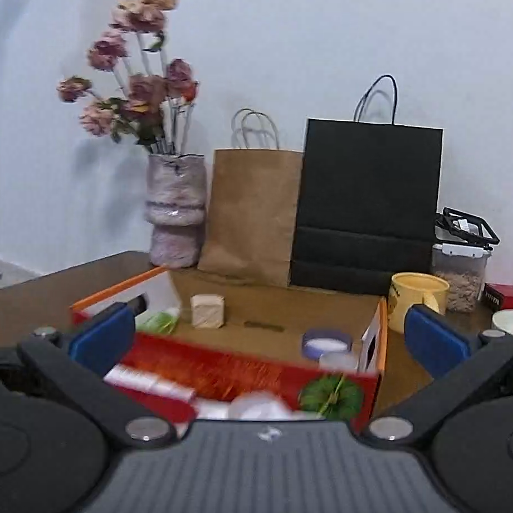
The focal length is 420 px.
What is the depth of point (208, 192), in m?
0.928
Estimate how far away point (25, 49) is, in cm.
112.4
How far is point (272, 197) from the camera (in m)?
0.831
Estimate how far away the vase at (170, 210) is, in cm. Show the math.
Real size: about 12.7 cm
Opposite edges: (146, 209), (205, 212)
Size in the image = sqrt((205 - 146)^2 + (212 - 209)^2) = 59 px
Depth = focal length * real size / size in the image = 420 * 12.7 / 59 = 90.4 cm
